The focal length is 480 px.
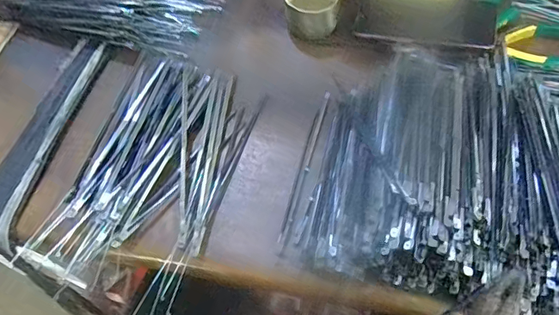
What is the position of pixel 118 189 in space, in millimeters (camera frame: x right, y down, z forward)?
(-142, 29, 440)

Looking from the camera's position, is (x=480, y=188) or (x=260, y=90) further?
(x=260, y=90)

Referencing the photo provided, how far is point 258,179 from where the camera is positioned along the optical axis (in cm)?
46.9

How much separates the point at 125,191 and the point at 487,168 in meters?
0.32

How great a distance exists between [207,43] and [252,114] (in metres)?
0.12

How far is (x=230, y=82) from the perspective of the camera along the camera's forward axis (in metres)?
0.52

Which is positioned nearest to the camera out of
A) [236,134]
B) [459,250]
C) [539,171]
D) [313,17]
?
[459,250]

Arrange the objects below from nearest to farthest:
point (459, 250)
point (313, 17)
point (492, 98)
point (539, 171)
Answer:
point (459, 250), point (539, 171), point (492, 98), point (313, 17)

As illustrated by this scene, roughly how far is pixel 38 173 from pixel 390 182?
1.117 feet

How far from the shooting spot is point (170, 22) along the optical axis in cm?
56.5

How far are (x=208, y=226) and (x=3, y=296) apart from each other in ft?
2.77

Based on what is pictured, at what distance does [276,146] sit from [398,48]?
0.17 meters

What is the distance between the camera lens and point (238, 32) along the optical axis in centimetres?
57.5

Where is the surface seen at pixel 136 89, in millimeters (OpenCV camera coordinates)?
(-147, -70, 515)

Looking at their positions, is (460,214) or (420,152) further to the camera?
(420,152)

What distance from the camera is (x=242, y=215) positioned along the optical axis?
450mm

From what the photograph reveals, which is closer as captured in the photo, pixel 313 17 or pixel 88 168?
pixel 88 168

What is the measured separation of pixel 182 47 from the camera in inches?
21.76

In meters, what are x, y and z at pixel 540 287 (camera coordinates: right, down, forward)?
(0.204, 0.101, 0.355)

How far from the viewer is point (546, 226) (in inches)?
14.20

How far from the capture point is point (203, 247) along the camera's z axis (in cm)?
43.2

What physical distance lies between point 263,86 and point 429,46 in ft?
0.60

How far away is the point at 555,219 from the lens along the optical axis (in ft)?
1.19
